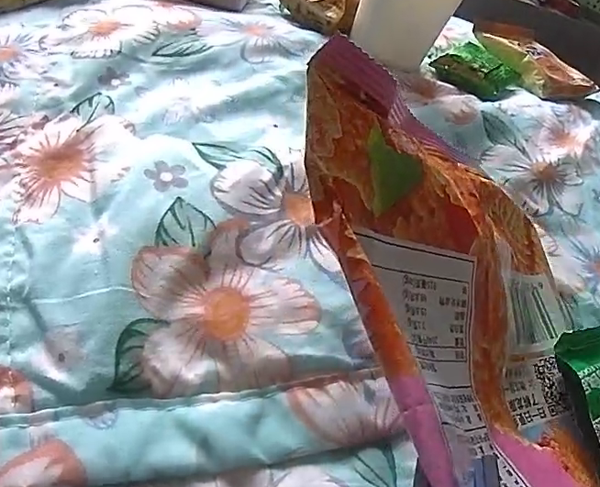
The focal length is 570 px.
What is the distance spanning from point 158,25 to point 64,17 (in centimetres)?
6.2

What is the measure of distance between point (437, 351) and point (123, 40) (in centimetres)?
24.7

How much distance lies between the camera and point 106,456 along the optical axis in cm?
15.0

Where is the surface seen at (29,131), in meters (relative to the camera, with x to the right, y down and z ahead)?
(-0.125, -0.054, 0.233)

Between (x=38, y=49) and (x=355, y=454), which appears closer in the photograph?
(x=355, y=454)

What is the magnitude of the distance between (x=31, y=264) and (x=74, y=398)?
0.054m

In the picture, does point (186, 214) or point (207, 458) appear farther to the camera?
point (186, 214)

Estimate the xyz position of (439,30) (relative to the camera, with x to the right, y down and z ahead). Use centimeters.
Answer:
(8.4, -14.3, 34.8)

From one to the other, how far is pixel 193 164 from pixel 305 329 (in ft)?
0.284

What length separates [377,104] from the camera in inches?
5.73

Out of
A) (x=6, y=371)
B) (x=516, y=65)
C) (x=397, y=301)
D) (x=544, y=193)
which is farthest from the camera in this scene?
(x=516, y=65)

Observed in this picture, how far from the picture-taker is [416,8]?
32.7 cm

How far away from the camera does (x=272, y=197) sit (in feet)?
0.766

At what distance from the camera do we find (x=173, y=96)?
0.885ft

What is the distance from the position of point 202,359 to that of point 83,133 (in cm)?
12.1

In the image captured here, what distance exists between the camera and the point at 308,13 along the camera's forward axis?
0.361 meters

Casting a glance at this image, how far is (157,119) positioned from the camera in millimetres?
254

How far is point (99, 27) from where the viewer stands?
0.959 feet

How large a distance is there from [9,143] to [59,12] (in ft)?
0.410

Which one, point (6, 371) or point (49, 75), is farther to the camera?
point (49, 75)

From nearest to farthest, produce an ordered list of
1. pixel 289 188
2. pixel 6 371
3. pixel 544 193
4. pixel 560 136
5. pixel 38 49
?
1. pixel 6 371
2. pixel 289 188
3. pixel 38 49
4. pixel 544 193
5. pixel 560 136

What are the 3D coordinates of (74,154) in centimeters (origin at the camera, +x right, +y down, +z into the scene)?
(-9.8, -4.0, 22.6)

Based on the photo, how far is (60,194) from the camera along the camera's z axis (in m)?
0.210
